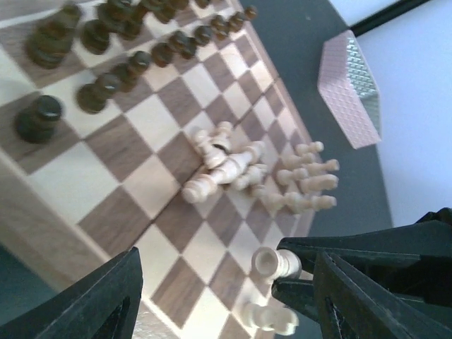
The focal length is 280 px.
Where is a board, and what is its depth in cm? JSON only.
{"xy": [114, 169], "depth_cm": 15.1}
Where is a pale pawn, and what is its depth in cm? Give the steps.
Position in the image: (314, 147)
Edges: (295, 150), (324, 146)
Apparent size = sqrt((324 - 295)^2 + (150 - 146)^2) = 29 px
Actual size: about 3.1 cm
Distance = focal length * actual size / apparent size = 280 * 3.1 / 29 = 29.9 cm
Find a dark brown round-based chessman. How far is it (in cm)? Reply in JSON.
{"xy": [35, 123], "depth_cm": 11.2}
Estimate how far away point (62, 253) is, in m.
0.124
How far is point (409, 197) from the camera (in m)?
0.686
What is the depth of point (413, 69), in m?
0.714
